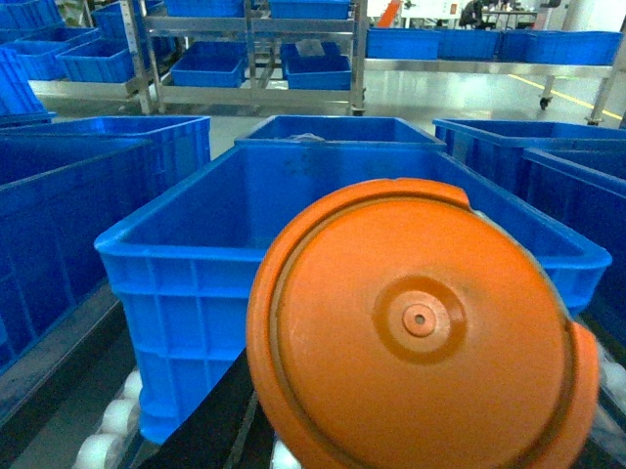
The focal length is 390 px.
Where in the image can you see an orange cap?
[421, 327]

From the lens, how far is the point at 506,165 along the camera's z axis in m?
0.66

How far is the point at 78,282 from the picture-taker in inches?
18.10

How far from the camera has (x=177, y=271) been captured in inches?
9.22

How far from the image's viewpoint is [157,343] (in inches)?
10.26

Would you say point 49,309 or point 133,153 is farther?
point 133,153

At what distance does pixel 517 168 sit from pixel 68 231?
0.65m

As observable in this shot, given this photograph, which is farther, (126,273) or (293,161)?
(293,161)

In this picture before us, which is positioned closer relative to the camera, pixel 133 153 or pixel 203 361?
pixel 203 361

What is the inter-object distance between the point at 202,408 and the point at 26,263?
1.339 feet

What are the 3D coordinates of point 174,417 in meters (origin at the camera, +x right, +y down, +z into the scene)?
(-0.104, 0.125, 0.280)

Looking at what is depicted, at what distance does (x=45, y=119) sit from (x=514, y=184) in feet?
3.74

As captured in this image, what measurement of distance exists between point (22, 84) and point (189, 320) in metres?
1.10

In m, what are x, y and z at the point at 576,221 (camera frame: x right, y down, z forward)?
(0.332, -0.029, 0.507)

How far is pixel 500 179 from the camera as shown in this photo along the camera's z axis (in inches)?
26.79

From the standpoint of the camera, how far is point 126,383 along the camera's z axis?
0.35 meters

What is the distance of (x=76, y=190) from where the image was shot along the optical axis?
0.45 m

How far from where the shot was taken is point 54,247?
1.368 feet
